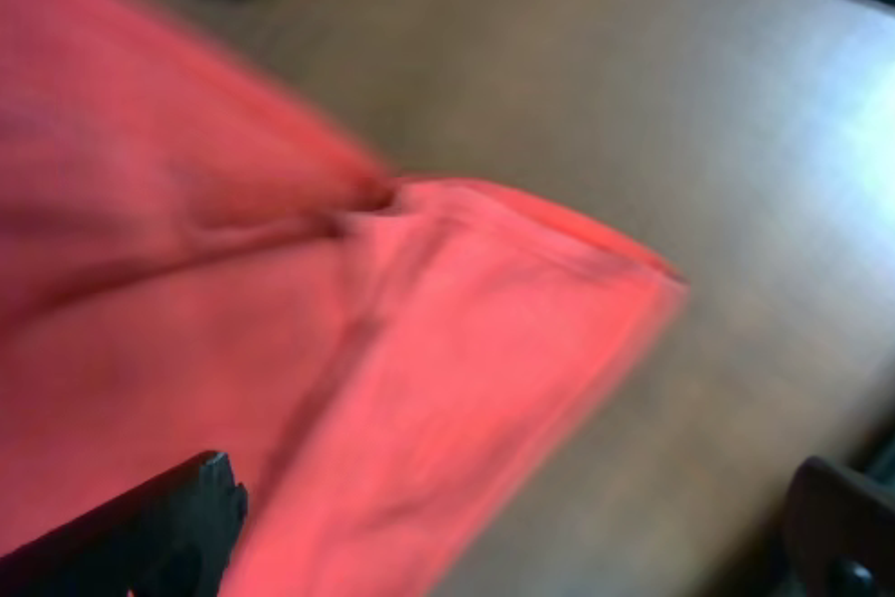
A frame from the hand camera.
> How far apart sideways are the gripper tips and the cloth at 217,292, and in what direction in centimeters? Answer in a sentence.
Lining my fingers up with the cloth at 217,292 takes a sideways move of 13.8 cm to the left.
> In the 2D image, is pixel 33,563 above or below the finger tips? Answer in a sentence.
In the 2D image, pixel 33,563 is below the finger tips.
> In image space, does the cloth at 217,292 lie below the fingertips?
No.
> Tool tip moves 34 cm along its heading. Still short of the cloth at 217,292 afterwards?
No
